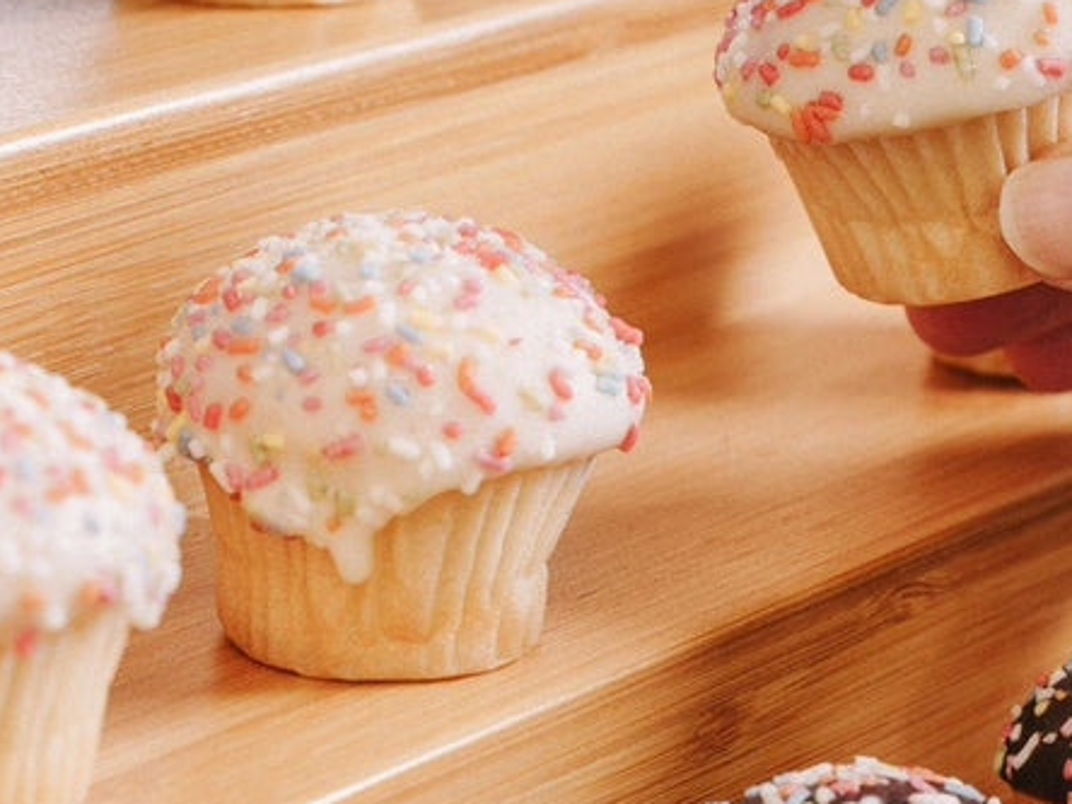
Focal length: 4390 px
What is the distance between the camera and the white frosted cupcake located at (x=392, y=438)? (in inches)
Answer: The depth of the white frosted cupcake located at (x=392, y=438) is 16.3 in.
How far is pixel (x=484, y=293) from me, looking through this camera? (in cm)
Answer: From where the picture was taken, pixel (x=484, y=293) is about 42.6 cm away.
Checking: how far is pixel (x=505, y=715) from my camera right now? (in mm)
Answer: The depth of pixel (x=505, y=715) is 422 mm.
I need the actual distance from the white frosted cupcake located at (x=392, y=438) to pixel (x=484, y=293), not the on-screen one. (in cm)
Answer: Taking depth into account, the white frosted cupcake located at (x=392, y=438) and pixel (x=484, y=293) are 2.0 cm apart.
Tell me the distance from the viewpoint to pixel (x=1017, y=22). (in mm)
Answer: Relative to the camera, pixel (x=1017, y=22) sits at a depth of 450 mm.
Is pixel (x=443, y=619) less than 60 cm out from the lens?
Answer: yes
